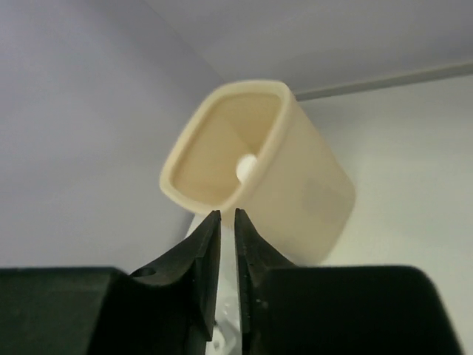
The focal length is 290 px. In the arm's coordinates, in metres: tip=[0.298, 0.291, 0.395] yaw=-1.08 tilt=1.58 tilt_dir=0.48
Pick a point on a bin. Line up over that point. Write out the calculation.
Bin: pixel (295, 200)
Going straight down, the gripper lands at: (423, 342)
Offset right in the picture ≈ -0.055 m
Offset up in the picture ≈ 0.152 m
Picture right, in the arm's axes = (cos(yaw), sin(yaw)) = (cos(-1.08), sin(-1.08)) = (0.471, -0.882)
Picture up, in the arm's axes = (-sin(yaw), cos(yaw)) = (0.882, 0.471)
Move = offset right × picture right + offset up × picture up = -0.055 × (0.471, -0.882) + 0.152 × (0.882, 0.471) = (0.108, 0.120) m
Goal = tip + move = (0.298, 0.291) + (0.108, 0.120) = (0.406, 0.411) m
Distance to move = √(0.108² + 0.120²) = 0.161 m
Lined up before the move (within 0.02 m)? 0.161 ≥ 0.02, so no
